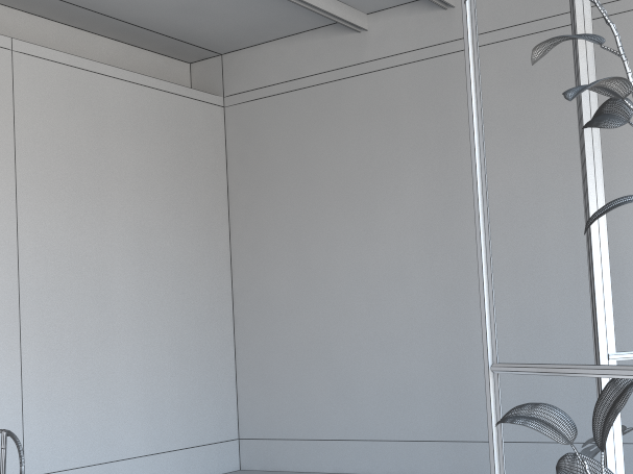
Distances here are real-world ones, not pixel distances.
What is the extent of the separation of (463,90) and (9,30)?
4.00 m

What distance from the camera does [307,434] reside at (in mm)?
8966

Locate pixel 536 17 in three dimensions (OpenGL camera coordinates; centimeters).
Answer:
(187, 187, -780)

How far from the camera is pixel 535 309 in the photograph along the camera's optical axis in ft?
25.0

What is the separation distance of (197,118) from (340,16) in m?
1.94

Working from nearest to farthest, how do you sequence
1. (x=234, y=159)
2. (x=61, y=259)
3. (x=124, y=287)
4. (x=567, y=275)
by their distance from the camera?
(x=567, y=275)
(x=61, y=259)
(x=124, y=287)
(x=234, y=159)

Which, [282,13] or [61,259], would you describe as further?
[282,13]

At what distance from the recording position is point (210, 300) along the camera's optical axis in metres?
9.37

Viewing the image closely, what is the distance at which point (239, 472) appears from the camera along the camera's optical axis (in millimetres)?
9252

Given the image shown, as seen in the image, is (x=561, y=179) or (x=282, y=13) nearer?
(x=561, y=179)

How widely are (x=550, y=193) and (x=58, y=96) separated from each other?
425 centimetres

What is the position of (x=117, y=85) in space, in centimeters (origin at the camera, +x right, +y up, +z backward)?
(-181, 138, -872)

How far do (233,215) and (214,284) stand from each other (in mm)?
776

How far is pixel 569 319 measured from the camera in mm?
7439

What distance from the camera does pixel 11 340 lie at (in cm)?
753

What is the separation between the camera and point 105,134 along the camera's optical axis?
8546mm

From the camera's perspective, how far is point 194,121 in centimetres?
949

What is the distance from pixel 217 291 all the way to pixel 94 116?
7.01 feet

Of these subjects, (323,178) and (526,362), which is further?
(323,178)

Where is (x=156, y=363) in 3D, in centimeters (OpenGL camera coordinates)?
(-148, -118, -871)

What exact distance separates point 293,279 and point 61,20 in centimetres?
321

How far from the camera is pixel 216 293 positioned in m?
9.46

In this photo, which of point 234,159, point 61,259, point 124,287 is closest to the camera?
point 61,259
